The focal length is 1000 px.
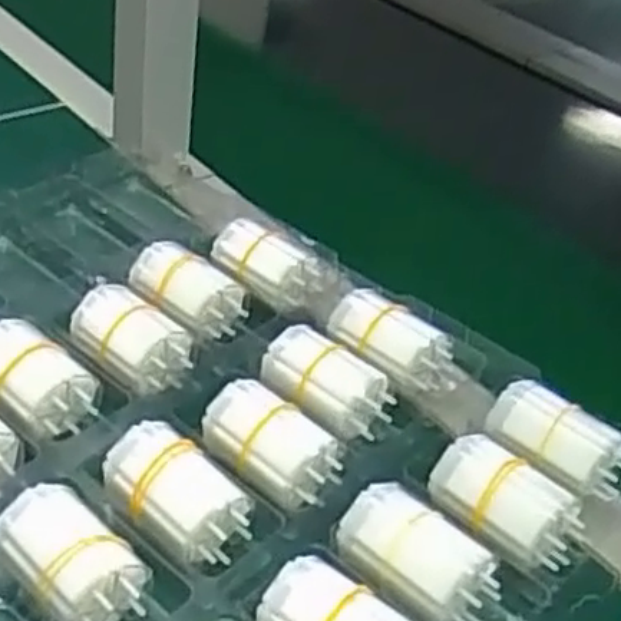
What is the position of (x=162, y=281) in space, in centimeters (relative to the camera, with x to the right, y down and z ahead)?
(-8.0, -1.6, 54.1)

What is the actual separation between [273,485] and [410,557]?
7.0 cm

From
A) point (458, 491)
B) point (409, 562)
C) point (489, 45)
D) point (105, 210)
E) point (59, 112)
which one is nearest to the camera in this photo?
point (409, 562)

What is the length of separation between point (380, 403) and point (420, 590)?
11.0cm

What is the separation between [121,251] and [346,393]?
187mm

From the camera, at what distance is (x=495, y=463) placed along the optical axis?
0.455m

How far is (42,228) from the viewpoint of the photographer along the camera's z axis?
0.621m

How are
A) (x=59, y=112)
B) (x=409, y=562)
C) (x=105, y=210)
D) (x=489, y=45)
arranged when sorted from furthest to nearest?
(x=489, y=45) > (x=59, y=112) > (x=105, y=210) > (x=409, y=562)

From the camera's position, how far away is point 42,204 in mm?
632

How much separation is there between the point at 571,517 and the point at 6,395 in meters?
0.261

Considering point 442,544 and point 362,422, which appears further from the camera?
point 362,422

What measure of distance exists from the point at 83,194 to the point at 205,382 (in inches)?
7.46

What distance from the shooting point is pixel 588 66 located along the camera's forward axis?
952 mm

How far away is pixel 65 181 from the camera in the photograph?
0.638 m

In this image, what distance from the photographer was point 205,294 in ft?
1.741

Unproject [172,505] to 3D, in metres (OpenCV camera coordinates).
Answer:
(-0.057, 0.081, 0.417)

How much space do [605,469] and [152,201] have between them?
1.105ft

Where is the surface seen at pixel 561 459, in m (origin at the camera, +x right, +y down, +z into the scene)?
(0.117, 0.069, 0.477)

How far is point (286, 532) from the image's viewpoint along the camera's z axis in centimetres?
44.9

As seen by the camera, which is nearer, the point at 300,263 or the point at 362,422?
the point at 362,422

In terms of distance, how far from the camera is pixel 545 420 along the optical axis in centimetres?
48.7

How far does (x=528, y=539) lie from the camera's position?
0.438 meters

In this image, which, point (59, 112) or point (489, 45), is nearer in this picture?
point (59, 112)
